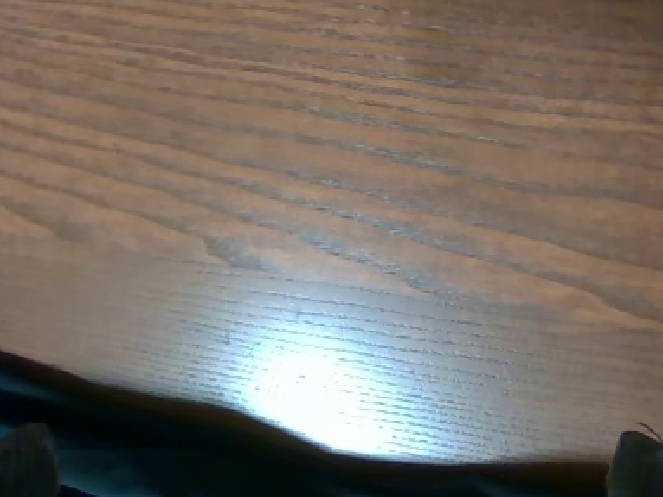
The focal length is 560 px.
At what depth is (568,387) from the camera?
9.63 inches

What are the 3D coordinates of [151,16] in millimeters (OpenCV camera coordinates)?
(-81, -104, 255)

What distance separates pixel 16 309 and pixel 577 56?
0.29 m

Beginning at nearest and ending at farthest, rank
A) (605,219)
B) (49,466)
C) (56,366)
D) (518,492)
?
(49,466) < (605,219) < (518,492) < (56,366)

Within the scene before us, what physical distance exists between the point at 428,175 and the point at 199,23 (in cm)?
12.2

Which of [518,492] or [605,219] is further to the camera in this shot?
[518,492]

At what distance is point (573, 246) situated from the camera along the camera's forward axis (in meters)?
0.24

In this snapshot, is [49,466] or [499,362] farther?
[499,362]

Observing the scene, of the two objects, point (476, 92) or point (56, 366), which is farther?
point (56, 366)

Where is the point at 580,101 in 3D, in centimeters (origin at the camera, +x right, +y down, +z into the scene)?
(10.1, -5.9, 22.8)

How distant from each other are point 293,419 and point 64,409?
0.12 meters

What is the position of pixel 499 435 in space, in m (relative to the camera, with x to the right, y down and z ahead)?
(0.077, 0.085, 0.253)

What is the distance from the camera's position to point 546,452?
25.0cm

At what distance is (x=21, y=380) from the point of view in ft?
0.97

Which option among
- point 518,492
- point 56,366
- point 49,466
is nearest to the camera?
point 49,466

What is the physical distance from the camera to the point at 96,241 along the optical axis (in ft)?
0.91

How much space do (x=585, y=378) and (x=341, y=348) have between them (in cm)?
10.8

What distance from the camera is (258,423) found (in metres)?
0.27

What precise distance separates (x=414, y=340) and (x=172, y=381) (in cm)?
12.3

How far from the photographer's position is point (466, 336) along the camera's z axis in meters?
0.25

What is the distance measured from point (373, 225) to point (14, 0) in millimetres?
199

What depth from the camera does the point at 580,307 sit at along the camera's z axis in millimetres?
239

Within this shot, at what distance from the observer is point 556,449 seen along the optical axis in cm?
24.9
